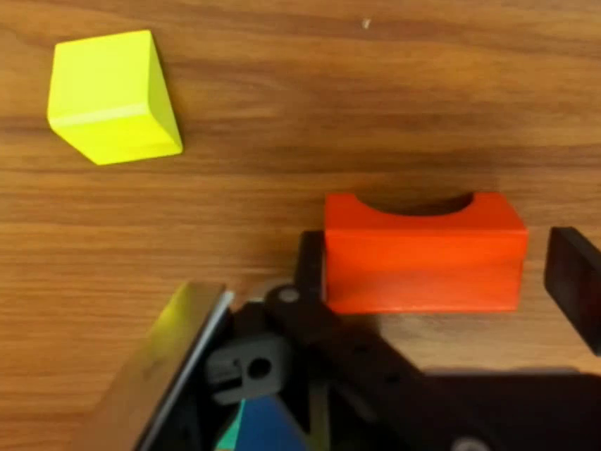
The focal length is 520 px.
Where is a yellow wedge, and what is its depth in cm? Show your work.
Location: (103, 94)
Opposite edges: (99, 36), (119, 163)
Size in the image = sqrt((119 - 99)^2 + (163 - 36)^2) = 129 px
Physical size: about 3.9 cm
Depth = focal length * physical size / size in the image = 520 * 3.9 / 129 = 15.7 cm
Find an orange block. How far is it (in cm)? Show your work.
Location: (424, 271)
Opposite edges: (425, 215), (426, 312)
Size in the image = sqrt((426 - 425)^2 + (312 - 215)^2) = 97 px
Physical size: about 3.0 cm
Depth = focal length * physical size / size in the image = 520 * 3.0 / 97 = 16.1 cm
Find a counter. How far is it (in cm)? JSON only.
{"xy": [537, 84], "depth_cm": 16.1}
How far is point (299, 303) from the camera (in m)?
0.115
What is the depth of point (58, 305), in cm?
19.1
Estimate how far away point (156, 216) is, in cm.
17.7
